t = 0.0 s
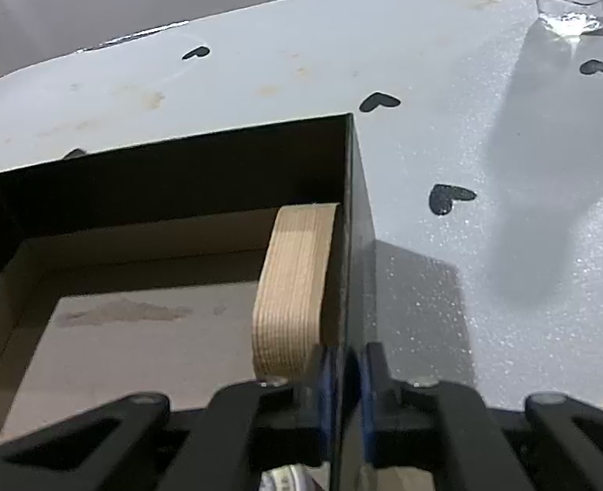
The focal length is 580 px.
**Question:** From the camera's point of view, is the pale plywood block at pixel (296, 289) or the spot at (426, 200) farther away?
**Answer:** It would be the spot at (426, 200).

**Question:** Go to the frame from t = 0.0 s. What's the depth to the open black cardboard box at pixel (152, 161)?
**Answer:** About 259 millimetres from the camera.

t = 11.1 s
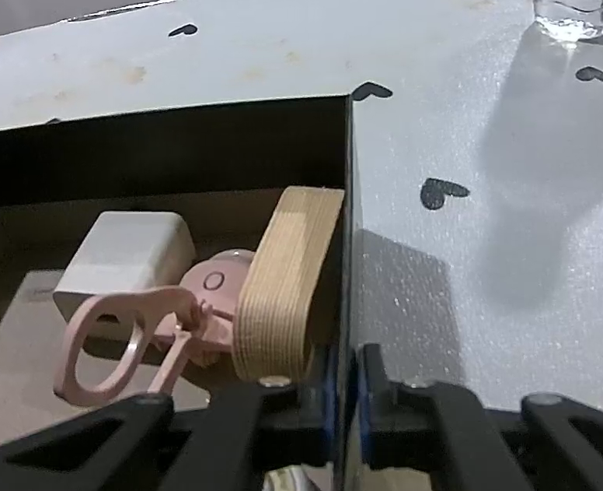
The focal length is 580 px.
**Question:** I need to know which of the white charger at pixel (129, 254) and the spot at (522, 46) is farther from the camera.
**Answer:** Probably the spot at (522, 46).

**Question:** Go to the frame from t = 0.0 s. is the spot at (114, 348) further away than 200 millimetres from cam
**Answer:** yes

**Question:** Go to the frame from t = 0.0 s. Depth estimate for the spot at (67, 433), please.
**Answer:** 76 millimetres, roughly.

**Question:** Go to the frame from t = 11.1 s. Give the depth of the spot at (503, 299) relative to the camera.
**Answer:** I'd say 223 millimetres.

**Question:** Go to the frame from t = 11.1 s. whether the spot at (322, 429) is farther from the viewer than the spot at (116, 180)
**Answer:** no

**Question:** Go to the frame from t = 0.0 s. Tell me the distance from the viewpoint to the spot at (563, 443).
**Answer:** Maybe 69 millimetres.

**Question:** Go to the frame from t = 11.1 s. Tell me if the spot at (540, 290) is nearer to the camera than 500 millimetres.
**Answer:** yes

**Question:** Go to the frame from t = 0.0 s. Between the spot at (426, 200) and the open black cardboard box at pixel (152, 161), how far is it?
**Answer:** Just about 136 millimetres.

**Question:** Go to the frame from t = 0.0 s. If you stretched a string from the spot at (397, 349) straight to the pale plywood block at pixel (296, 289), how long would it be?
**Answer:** About 51 millimetres.

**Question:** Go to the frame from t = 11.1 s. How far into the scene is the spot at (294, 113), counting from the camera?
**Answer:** I'd say 229 millimetres.

